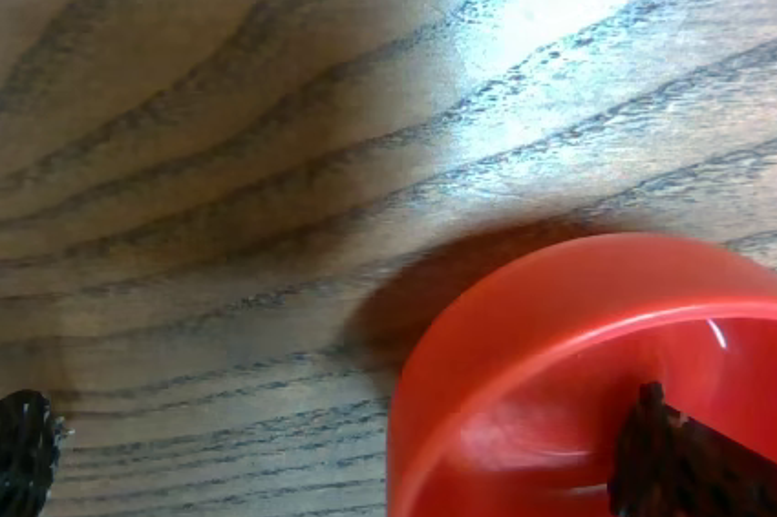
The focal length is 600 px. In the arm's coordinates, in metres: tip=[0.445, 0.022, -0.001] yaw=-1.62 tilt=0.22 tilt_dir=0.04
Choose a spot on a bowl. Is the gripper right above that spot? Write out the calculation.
Bowl: at (622, 309)
Spot straight below the gripper: (340, 410)
Error right in the picture ≈ 0.031 m
Error up in the picture ≈ 0.032 m
Picture right, in the arm's axes = (cos(yaw), sin(yaw)) = (cos(-1.62), sin(-1.62)) = (-0.049, -0.999)
Picture up, in the arm's axes = (-sin(yaw), cos(yaw)) = (0.999, -0.049)
Move = error right * picture right + error up * picture up = 0.031 * (-0.049, -0.999) + 0.032 * (0.999, -0.049) = (0.030, -0.033) m
Goal = tip + move = (0.445, 0.022) + (0.030, -0.033) = (0.475, -0.011) m
Length of the move = sqrt(0.030^2 + (-0.033)^2) = 0.045 m
Lined up (within 0.02 m)? 0.045 >= 0.02, so no
